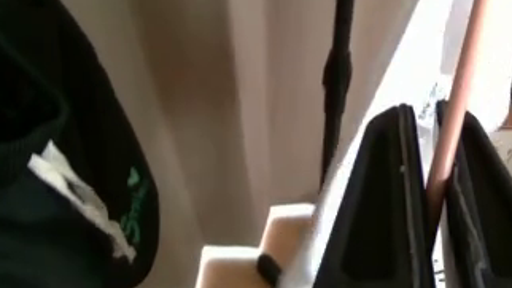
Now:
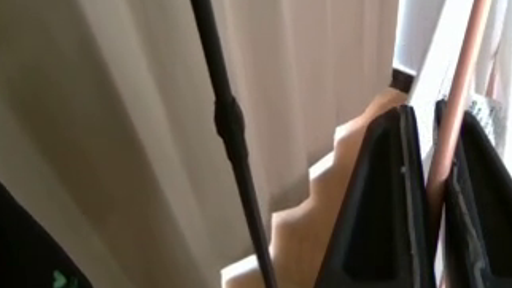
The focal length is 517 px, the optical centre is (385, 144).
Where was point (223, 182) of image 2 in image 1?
[300, 125]
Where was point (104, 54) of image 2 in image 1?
out of view
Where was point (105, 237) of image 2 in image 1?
[182, 147]
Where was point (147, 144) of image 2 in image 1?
[244, 70]
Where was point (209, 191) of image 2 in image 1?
[284, 131]
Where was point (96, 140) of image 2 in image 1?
[200, 54]
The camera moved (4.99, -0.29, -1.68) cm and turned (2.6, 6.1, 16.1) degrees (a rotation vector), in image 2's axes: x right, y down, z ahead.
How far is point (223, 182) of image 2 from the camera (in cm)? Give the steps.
Same point in image 1: (300, 125)
Lens distortion: small
With the camera's turn undone = (300, 125) rotated by (-2.6, -6.1, -16.1) degrees = (244, 181)
Disparity in x = 244 - 223 = 21 px
Pixels from centre = 244 - 385 = -141 px
Depth = (focal length × move right - pixels from centre × move ahead) / disparity = (517 × 4.99 - (-141) × (-1.68)) / 21 = (2579.83 - 236.88) / 21 = 2342.95 / 21 = 111.6 cm
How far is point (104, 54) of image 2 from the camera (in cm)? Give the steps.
Same point in image 1: out of view, so can't triangulate
Depth by eye ≈ 71.6 cm
